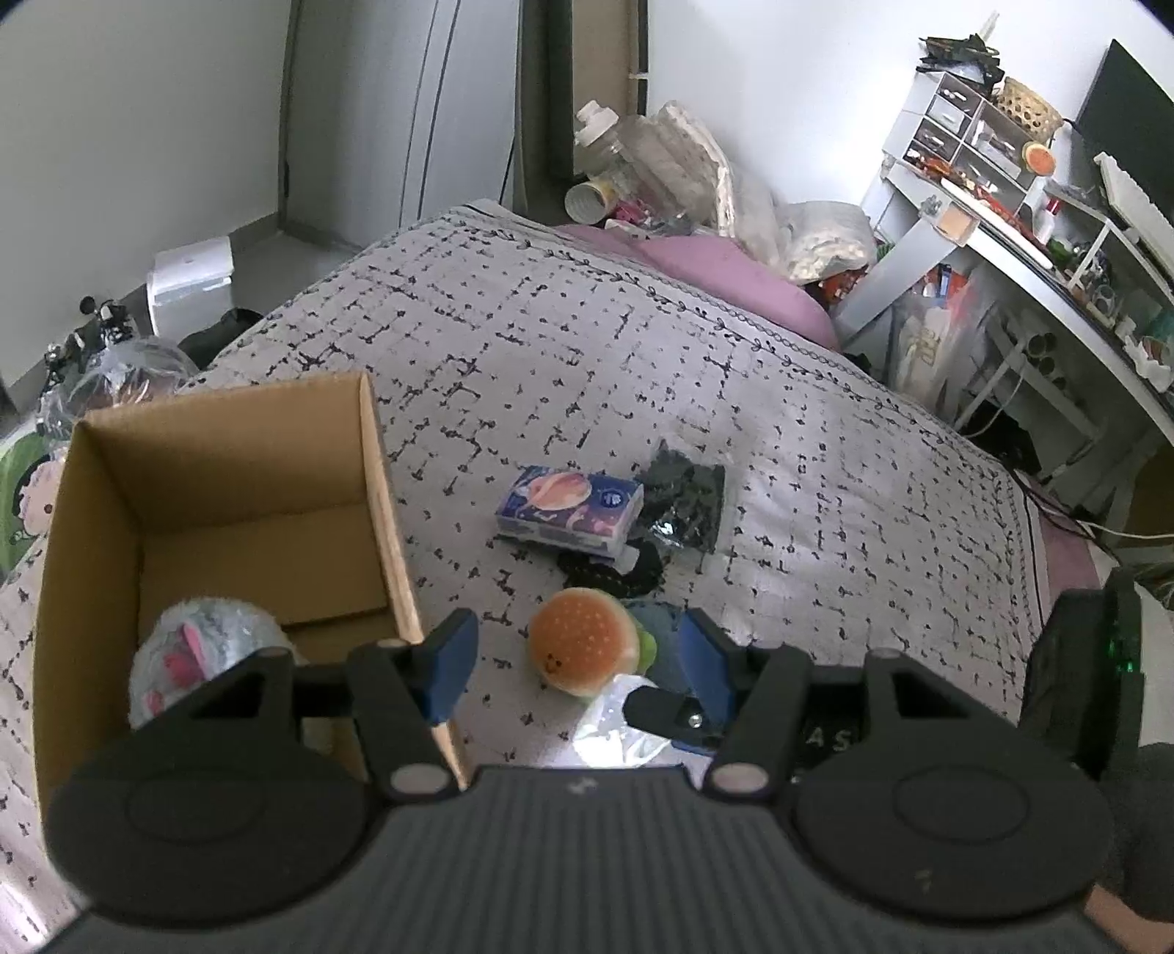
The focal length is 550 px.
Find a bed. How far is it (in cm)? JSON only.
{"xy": [588, 353], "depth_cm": 43.4}
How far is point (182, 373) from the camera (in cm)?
81.7
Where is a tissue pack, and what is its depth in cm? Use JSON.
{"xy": [569, 507], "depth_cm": 29.7}
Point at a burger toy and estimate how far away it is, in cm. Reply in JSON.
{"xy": [580, 639], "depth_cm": 24.4}
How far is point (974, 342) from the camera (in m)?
0.746
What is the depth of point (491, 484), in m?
0.338
